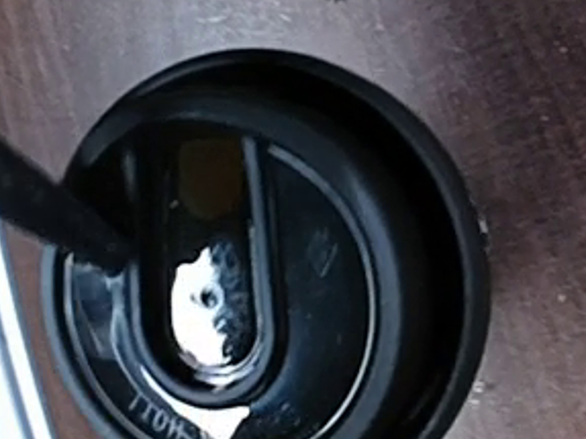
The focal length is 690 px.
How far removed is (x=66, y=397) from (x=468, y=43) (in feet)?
0.708

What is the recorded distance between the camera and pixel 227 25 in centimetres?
24.9

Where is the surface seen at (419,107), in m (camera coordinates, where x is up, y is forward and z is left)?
(0.037, 0.222, -0.041)

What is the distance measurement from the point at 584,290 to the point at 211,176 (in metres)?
0.139

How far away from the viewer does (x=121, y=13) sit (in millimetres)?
269

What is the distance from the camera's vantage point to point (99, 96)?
0.273m

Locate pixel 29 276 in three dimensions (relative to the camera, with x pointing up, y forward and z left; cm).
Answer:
(-2.6, 29.0, 11.6)

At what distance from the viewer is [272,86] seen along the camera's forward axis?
116 millimetres

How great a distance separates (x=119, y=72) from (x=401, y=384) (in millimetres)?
205

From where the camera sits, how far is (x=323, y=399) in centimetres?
10.6

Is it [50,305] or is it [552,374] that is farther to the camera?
[552,374]

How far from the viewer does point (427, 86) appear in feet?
0.725

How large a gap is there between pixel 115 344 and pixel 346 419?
0.044 meters

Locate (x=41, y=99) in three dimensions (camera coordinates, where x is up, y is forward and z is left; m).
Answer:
(0.051, 0.286, 0.110)

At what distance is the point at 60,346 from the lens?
0.125m

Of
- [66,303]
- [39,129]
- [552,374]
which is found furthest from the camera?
[39,129]

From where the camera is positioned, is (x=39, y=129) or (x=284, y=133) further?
(x=39, y=129)

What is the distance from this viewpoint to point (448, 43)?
0.218m

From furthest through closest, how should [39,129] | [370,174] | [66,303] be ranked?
[39,129] > [66,303] > [370,174]

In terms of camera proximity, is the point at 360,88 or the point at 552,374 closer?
the point at 360,88

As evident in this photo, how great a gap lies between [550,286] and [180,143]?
0.139 metres

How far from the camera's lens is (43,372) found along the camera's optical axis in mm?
288

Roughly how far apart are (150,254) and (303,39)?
141 mm
